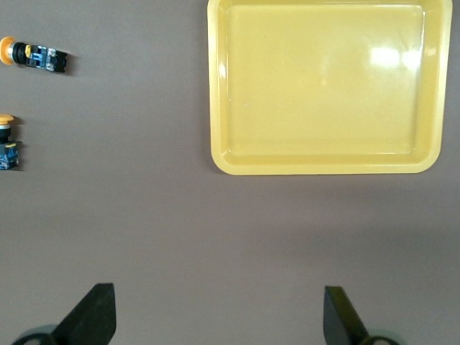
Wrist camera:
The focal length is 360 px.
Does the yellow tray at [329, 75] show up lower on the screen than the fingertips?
no
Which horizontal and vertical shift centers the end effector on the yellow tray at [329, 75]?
right 14 centimetres; up 15 centimetres
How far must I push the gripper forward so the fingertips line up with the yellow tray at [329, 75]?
roughly 38 centimetres
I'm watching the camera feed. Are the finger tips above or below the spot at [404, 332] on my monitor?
above
